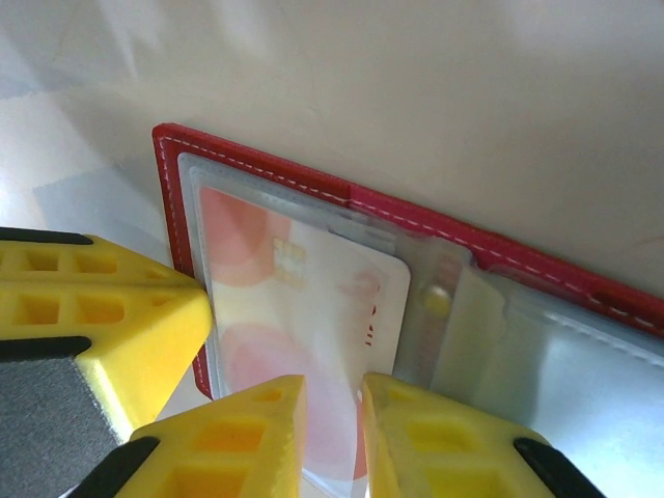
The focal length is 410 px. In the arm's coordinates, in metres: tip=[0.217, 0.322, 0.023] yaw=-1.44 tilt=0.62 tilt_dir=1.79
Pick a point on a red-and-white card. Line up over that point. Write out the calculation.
Red-and-white card: at (311, 311)
Spot straight below the gripper: (348, 380)
Offset right in the image ≈ -0.011 m
Offset up in the image ≈ 0.016 m
Image right, in the arm's axes = (cos(yaw), sin(yaw)) = (cos(-1.44), sin(-1.44)) = (0.130, -0.991)
Image up, in the arm's axes = (-sin(yaw), cos(yaw)) = (0.991, 0.130)
Move = offset right × image right + offset up × image up = -0.011 × (0.130, -0.991) + 0.016 × (0.991, 0.130) = (0.014, 0.013) m
Goal = tip + move = (0.217, 0.322) + (0.014, 0.013) = (0.231, 0.335) m
Length of the move = √(0.014² + 0.013²) = 0.019 m
Already lined up (within 0.02 m)? 0.019 < 0.02, so yes
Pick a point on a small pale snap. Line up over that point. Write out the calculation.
Small pale snap: at (436, 303)
Spot straight below the gripper: (348, 380)
Offset right in the image ≈ 0.018 m
Offset up in the image ≈ 0.030 m
Image right, in the arm's axes = (cos(yaw), sin(yaw)) = (cos(-1.44), sin(-1.44)) = (0.130, -0.991)
Image up, in the arm's axes = (-sin(yaw), cos(yaw)) = (0.991, 0.130)
Move = offset right × image right + offset up × image up = 0.018 × (0.130, -0.991) + 0.030 × (0.991, 0.130) = (0.032, -0.014) m
Goal = tip + move = (0.217, 0.322) + (0.032, -0.014) = (0.249, 0.308) m
Length of the move = √(0.032² + (-0.014)²) = 0.035 m
Already lined up (within 0.02 m)? 0.035 ≥ 0.02, so no
